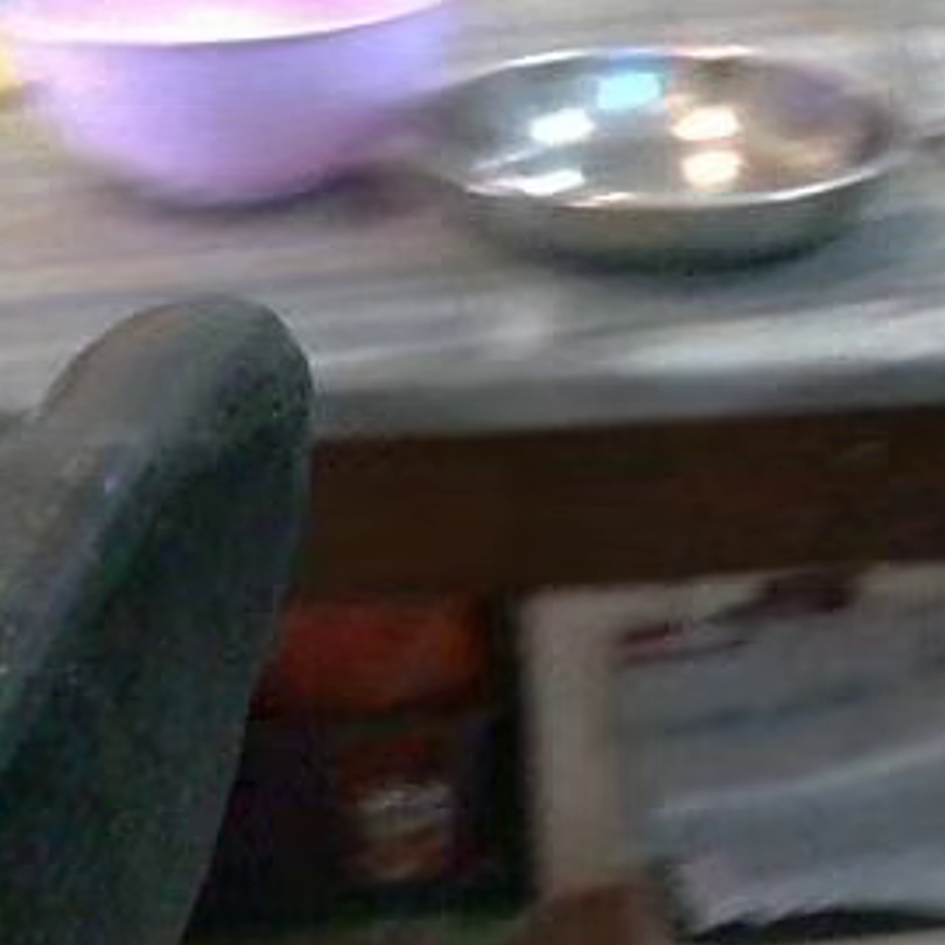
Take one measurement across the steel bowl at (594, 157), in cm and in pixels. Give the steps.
Physical size: about 14.9 cm
Edge pixels: (418, 157), (897, 157)
Apparent size = 897 - 418 = 479 px
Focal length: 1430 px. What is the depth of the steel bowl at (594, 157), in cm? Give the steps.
Distance = focal length * physical size / apparent size = 1430 * 14.9 / 479 = 44.5 cm
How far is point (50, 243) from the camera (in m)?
0.431
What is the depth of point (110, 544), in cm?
6.8
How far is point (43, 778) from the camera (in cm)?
6.1
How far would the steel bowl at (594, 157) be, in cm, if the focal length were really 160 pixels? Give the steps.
Distance = focal length * physical size / apparent size = 160 * 14.9 / 479 = 5.0 cm
